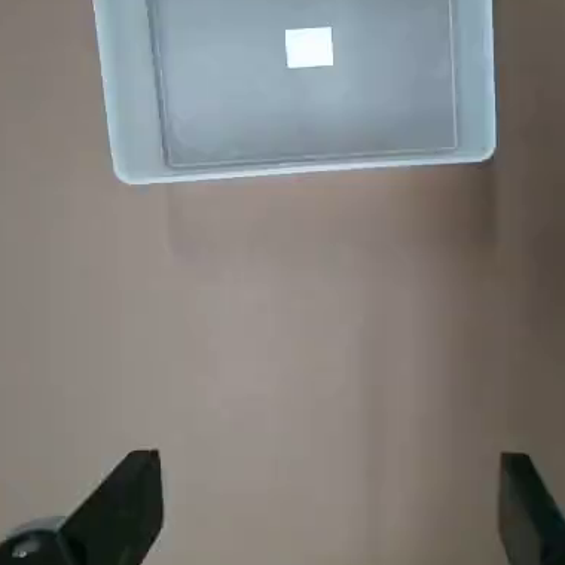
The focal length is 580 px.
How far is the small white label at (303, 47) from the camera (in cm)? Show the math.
Physical span ≈ 4.5 cm
Edges: (285, 49), (331, 46)
Apparent span = √((331 − 285)² + (49 − 46)²) = 46 px
Depth = focal length × physical span ÷ apparent span = 580 × 4.5 ÷ 46 = 56.7 cm
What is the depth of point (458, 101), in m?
0.574
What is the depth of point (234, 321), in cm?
60.6
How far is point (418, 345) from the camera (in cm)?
61.3
